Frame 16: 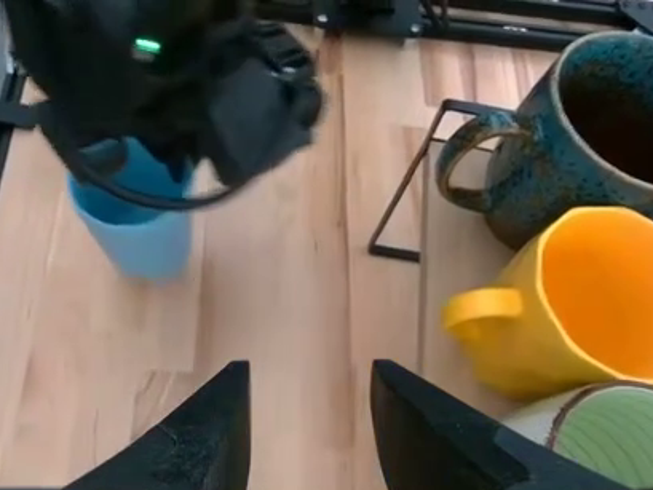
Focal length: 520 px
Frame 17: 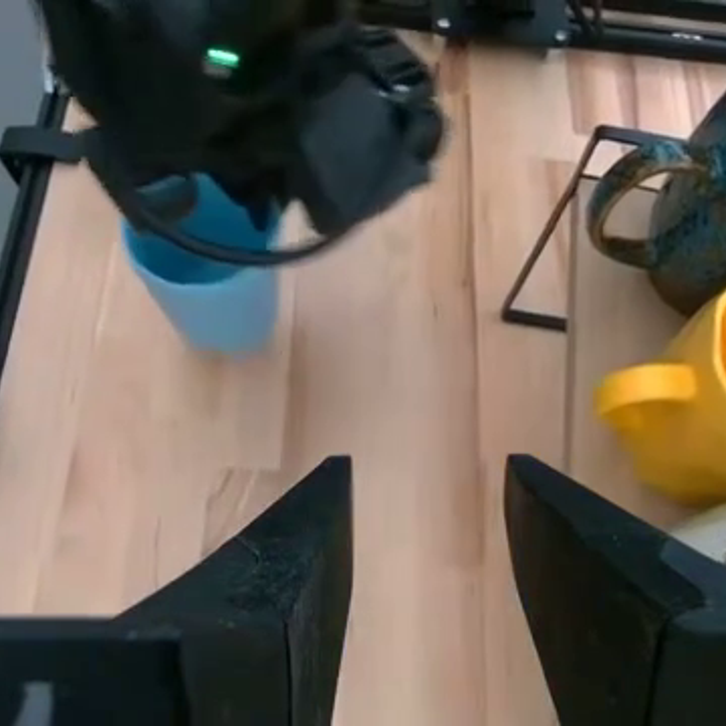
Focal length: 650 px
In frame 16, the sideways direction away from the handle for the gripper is left.
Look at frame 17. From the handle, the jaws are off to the left as seen in the photo.
